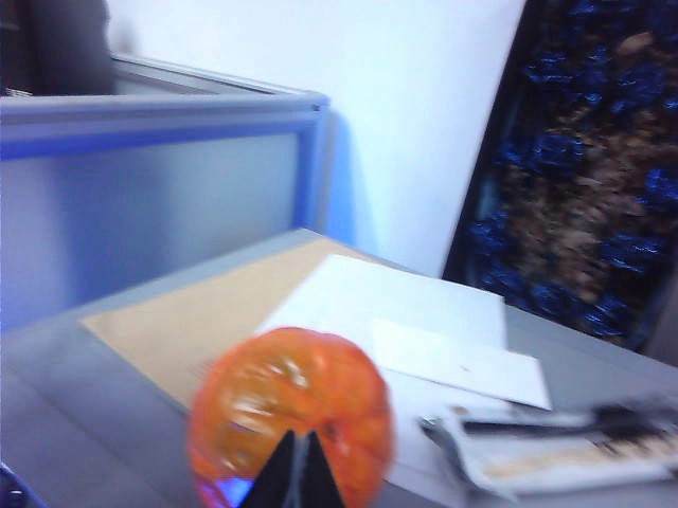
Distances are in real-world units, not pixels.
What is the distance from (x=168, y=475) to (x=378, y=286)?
0.217m

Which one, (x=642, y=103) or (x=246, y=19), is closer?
(x=642, y=103)

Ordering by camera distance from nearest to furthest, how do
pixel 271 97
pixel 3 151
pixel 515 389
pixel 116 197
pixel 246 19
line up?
pixel 515 389 < pixel 3 151 < pixel 116 197 < pixel 271 97 < pixel 246 19

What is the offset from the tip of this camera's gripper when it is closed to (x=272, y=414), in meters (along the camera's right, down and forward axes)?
(-0.014, 0.014, 0.058)

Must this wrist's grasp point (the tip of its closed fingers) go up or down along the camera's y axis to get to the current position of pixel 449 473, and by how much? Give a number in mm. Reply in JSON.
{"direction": "down", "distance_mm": 65}

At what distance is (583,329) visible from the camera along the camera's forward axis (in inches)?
18.94

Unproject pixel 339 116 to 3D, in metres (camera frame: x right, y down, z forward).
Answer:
(-0.009, -0.214, 0.762)

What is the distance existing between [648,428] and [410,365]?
0.425ft

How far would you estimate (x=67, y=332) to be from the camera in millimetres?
282

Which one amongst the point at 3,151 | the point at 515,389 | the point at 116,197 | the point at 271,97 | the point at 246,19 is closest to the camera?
the point at 515,389

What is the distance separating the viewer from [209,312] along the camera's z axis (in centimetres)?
31.8

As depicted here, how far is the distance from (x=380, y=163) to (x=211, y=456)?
0.628 meters

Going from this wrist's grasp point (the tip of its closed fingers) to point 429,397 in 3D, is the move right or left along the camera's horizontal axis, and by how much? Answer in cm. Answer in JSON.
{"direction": "right", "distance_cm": 5.6}

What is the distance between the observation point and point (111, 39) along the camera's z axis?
103.9 centimetres

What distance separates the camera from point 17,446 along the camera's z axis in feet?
0.688

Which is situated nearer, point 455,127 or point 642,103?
point 642,103

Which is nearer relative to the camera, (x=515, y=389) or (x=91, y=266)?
(x=515, y=389)

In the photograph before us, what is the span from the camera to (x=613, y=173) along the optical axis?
0.486 metres

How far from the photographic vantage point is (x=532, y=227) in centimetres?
51.7

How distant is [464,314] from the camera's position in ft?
1.192

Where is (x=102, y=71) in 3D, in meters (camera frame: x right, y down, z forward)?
(-0.325, -0.242, 0.648)

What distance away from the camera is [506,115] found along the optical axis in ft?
1.708

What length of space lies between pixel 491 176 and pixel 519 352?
0.262 meters

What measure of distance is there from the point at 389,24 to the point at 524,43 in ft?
0.782

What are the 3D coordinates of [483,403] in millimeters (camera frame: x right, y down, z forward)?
(78, 85, 271)

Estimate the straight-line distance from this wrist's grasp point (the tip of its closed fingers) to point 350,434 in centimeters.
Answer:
6.6

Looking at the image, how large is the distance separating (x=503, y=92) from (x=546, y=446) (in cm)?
38.4
